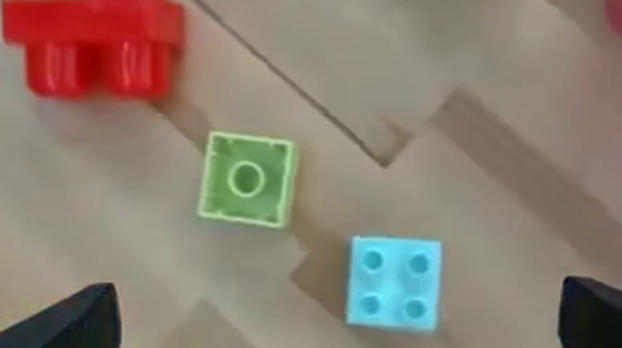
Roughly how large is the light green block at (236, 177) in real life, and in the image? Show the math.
Physical span: about 3.4 cm
Endpoints: (204, 173), (293, 186)
Apparent span = sqrt((293 - 204)^2 + (186 - 173)^2) = 90 px
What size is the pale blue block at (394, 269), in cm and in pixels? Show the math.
Physical span: about 3.3 cm
Endpoints: (391, 328), (397, 236)
Apparent span = sqrt((397 - 391)^2 + (328 - 236)^2) = 92 px
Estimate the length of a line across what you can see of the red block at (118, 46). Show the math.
Physical span: about 6.4 cm
Endpoints: (16, 46), (183, 46)
Apparent span = 183 - 16 = 167 px
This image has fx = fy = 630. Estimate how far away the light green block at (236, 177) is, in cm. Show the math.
Depth = focal length * physical span / apparent span = 630 * 3.4 / 90 = 23.8 cm
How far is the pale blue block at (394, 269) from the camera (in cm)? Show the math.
Depth = focal length * physical span / apparent span = 630 * 3.3 / 92 = 22.6 cm
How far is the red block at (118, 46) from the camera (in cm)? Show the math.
Depth = focal length * physical span / apparent span = 630 * 6.4 / 167 = 24.1 cm
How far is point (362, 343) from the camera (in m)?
0.246
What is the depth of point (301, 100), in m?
0.250
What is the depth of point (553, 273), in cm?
23.4
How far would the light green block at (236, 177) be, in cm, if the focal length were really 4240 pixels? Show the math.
Depth = focal length * physical span / apparent span = 4240 * 3.4 / 90 = 160.2 cm
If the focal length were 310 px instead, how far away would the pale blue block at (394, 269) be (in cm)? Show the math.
Depth = focal length * physical span / apparent span = 310 * 3.3 / 92 = 11.1 cm
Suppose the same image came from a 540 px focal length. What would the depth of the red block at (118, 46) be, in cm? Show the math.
Depth = focal length * physical span / apparent span = 540 * 6.4 / 167 = 20.7 cm
